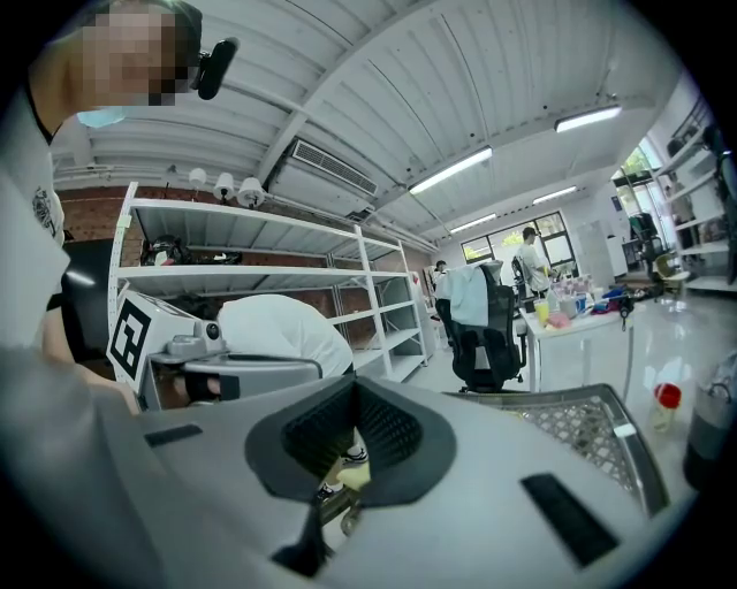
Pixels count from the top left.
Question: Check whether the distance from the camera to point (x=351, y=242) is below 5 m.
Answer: Yes.

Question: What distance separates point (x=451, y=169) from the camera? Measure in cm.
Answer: 172.0 cm, roughly.

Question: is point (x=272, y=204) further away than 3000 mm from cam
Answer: No.

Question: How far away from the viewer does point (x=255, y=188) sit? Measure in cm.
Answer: I'd estimate 105.5 cm.

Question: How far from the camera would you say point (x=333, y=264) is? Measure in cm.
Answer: Roughly 226.4 cm from the viewpoint.

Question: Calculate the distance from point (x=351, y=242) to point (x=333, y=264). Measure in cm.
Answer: Best guess: 44.5 cm.

